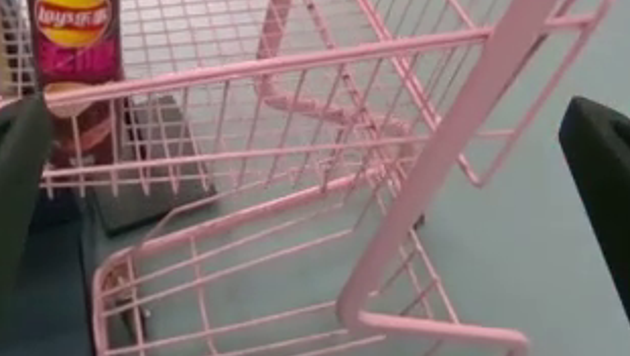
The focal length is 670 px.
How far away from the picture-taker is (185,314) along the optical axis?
1100 mm

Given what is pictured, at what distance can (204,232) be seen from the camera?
3.860 feet

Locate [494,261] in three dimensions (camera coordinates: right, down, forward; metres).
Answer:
(0.324, 0.151, 1.273)

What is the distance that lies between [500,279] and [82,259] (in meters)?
0.735

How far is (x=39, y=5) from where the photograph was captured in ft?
1.347

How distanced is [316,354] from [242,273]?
0.639ft

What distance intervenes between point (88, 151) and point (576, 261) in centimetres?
102.7

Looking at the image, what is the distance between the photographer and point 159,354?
3.361 feet

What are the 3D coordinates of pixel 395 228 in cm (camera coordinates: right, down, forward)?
(6.9, 4.4, 61.0)

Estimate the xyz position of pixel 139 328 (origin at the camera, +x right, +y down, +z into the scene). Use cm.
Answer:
(-27.0, 22.8, 100.7)

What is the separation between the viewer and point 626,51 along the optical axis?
5.610 ft

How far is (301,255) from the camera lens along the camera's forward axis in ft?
4.043

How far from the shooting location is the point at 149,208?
47.10 inches

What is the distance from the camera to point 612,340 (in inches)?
47.50

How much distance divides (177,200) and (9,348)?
39.0 centimetres

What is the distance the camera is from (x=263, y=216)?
1.200m

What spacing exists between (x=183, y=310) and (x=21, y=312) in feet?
0.852
